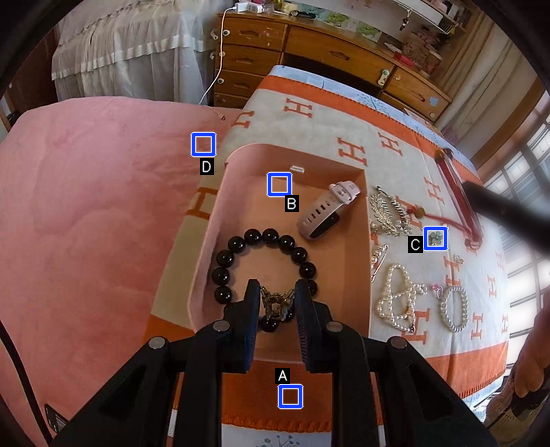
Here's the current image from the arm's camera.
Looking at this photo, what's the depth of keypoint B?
22.3 cm.
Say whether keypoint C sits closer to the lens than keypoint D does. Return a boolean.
True
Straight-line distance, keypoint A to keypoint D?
44.6 cm.
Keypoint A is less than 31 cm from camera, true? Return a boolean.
True
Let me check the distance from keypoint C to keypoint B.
22.3 cm.
